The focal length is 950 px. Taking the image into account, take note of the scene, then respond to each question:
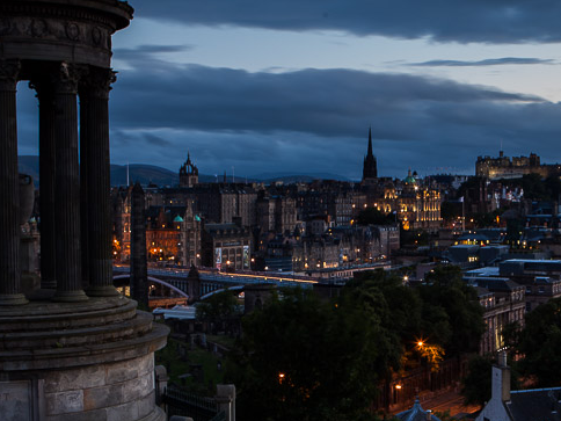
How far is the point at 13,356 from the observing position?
1581cm

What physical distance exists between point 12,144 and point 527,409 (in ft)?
92.1

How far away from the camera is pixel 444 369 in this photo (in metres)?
76.3

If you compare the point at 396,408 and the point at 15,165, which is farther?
the point at 396,408

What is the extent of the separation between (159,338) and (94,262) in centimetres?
242

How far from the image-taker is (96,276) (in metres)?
19.0

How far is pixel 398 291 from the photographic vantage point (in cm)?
7292

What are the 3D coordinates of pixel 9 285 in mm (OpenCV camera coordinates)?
(-4843, 1367, 17362)

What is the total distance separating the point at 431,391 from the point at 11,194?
60369 mm

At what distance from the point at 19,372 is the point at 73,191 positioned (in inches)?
141

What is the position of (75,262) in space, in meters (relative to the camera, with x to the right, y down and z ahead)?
(-3.77, 0.98, 17.81)

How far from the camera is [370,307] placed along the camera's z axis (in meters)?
61.9

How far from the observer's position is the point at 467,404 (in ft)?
212

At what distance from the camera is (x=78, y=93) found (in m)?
18.8

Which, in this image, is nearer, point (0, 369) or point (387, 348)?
point (0, 369)

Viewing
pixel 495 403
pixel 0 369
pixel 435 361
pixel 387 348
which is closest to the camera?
pixel 0 369

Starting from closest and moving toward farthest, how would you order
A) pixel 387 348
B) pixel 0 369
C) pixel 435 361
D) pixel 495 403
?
pixel 0 369 → pixel 495 403 → pixel 387 348 → pixel 435 361

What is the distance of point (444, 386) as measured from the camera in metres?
75.4

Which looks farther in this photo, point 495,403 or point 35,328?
point 495,403

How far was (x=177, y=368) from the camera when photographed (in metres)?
68.3

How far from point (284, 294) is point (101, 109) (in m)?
16.0

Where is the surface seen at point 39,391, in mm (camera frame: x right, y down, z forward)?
(-4013, 3034, 16038)

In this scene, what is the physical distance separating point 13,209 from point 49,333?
265 centimetres
